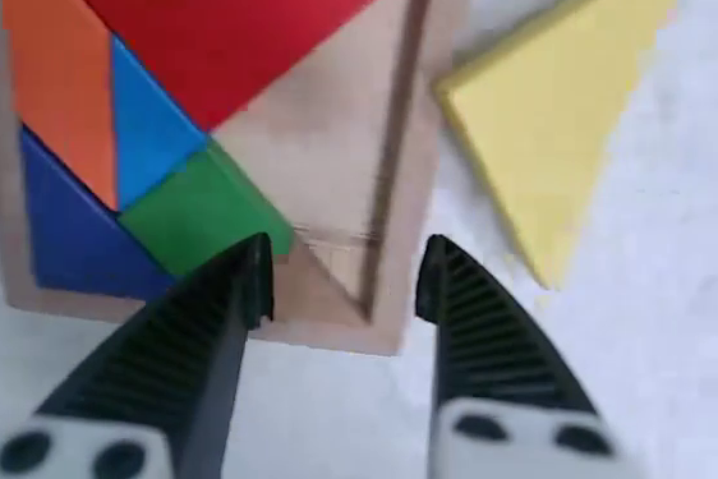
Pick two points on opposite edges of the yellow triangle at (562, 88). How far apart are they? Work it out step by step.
Real size ≈ 4.2 cm
Edge pixels: (470, 51), (622, 113)
Size in pixels = √((622 - 470)² + (113 - 51)²) = 164 px
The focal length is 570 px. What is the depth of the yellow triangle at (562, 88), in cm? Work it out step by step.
Depth = focal length × real size / size in pixels = 570 × 4.2 / 164 = 14.6 cm
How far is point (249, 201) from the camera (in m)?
0.160
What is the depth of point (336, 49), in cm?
15.1
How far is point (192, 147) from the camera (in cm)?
15.6
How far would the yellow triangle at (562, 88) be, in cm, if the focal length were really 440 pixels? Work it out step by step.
Depth = focal length × real size / size in pixels = 440 × 4.2 / 164 = 11.3 cm
